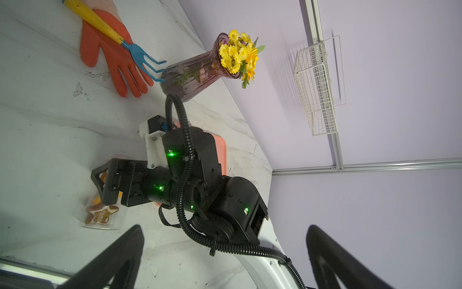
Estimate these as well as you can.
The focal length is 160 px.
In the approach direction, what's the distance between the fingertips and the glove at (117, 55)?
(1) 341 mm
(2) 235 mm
(1)

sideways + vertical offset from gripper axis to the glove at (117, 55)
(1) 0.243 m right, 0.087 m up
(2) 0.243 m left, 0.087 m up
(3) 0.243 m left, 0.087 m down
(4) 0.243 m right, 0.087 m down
(2)

